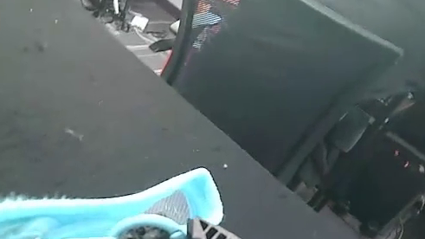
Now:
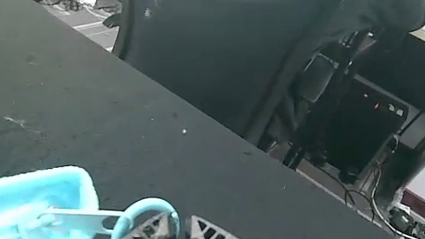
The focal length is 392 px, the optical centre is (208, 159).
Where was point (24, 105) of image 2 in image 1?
[84, 120]
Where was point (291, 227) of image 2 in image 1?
out of view
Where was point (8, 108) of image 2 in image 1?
[69, 122]
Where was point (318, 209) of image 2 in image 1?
out of view
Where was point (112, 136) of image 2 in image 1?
[159, 161]
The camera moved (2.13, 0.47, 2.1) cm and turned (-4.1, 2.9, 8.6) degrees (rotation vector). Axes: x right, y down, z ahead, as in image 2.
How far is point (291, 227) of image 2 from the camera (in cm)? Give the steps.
In image 1: out of view, so can't triangulate
Depth ≈ 38.3 cm
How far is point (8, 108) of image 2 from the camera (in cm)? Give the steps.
In image 1: (69, 122)
Lens distortion: small
Without the rotation = (69, 122) rotated by (4.1, -2.9, -8.6) degrees = (39, 116)
Shift in x = 39 - 8 = 31 px
Pixels from centre = 39 - 208 = -169 px
Depth = (focal length · move right - pixels from centre · move ahead) / shift = (392 · 2.13 - (-169) · 2.1) / 31 = (834.96 - (-354.9)) / 31 = 1189.86 / 31 = 38.4 cm
